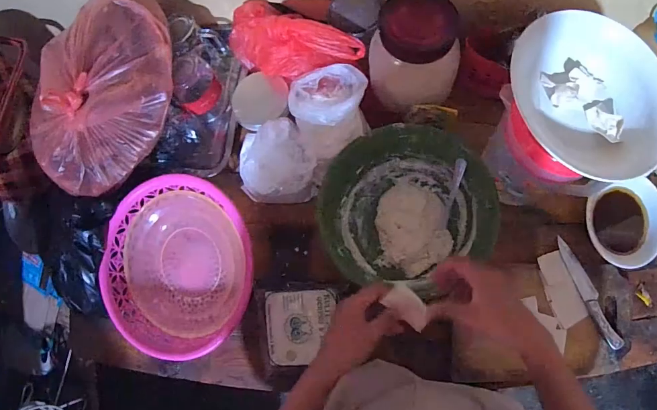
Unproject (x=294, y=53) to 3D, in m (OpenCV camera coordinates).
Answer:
(-0.052, -0.198, 0.526)

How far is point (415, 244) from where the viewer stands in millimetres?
595

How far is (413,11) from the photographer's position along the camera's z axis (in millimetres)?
483

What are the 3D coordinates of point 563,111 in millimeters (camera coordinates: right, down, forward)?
(239, -97, 369)

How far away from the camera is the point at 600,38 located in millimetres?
347

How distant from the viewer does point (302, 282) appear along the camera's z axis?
608 millimetres

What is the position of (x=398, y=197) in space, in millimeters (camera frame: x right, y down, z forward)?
(106, -11, 618)

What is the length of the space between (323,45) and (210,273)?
1.240 feet

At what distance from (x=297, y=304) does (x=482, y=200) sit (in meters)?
0.305

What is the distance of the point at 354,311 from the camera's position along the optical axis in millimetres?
436

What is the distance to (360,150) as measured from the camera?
59.3 centimetres

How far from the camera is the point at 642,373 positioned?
1.074m

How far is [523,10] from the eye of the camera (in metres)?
0.542

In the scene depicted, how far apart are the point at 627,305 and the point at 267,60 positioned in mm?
670

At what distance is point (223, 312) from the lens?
0.584 meters

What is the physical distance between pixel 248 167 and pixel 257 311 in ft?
0.668

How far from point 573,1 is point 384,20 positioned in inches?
12.51

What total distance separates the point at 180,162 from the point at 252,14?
0.921 ft
